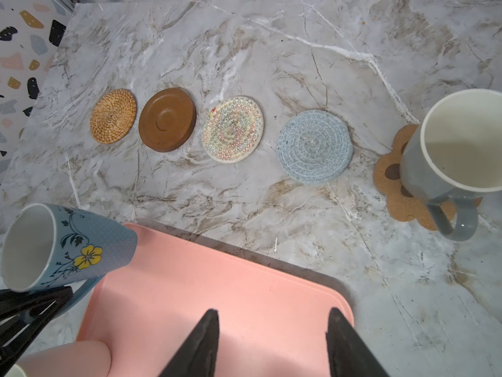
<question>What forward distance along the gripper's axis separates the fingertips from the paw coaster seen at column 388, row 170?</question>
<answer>0.203 m</answer>
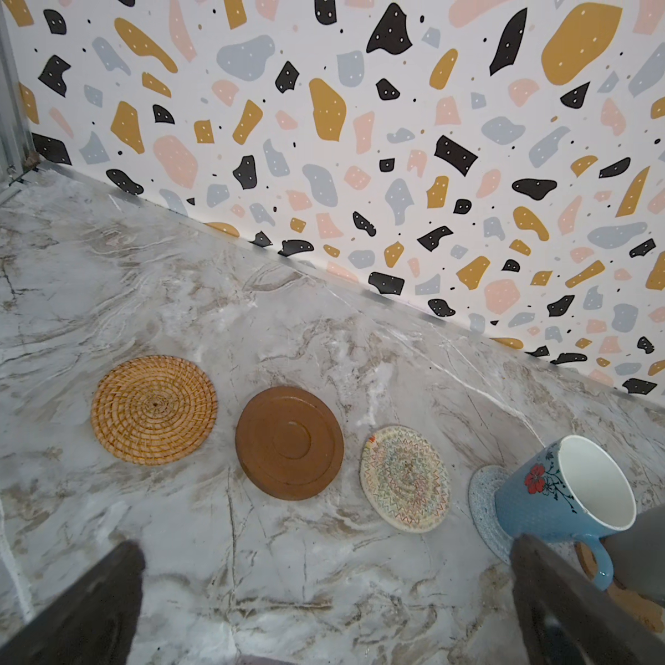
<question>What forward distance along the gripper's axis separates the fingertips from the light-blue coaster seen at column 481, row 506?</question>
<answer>0.231 m</answer>
